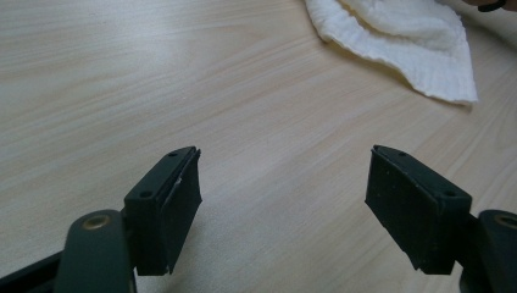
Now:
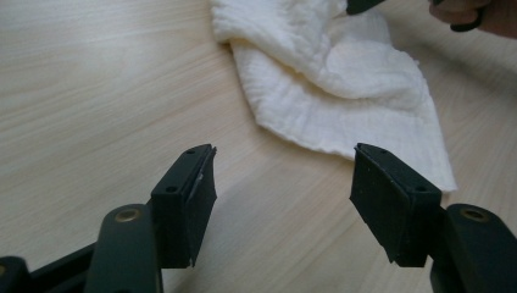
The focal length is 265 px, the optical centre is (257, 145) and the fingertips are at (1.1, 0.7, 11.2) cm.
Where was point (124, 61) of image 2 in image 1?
[192, 52]
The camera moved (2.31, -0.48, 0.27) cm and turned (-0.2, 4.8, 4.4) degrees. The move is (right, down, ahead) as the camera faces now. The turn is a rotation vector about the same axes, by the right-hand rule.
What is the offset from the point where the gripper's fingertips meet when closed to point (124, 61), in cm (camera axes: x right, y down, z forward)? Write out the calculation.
Match in image 1: (192, 52)
Lens distortion: small
Without the rotation = (192, 52) rotated by (0.2, -4.8, -4.4) degrees = (161, 55)
Shift in x = 161 - 124 = 37 px
Pixels from centre = 161 - 257 = -96 px
Depth = (focal length * move right - pixels from centre * move ahead) / shift = (265 * 2.31 - (-96) * 0.27) / 37 = (612.15 - (-25.92)) / 37 = 638.07 / 37 = 17.2 cm
Right of the camera = (x - centre x) * depth / focal length = (124 - 257) * 17.2 / 265 = -8.6 cm
Down from the camera = (y - centre y) * depth / focal length = (61 - 145) * 17.2 / 265 = -5.5 cm
Offset = (right, down, depth) - fingertips = (-8.6, -5.5, 17.2) - (1.1, 0.7, 11.2) = (-9.7, -6.2, 6.0) cm
Between the fingers? no
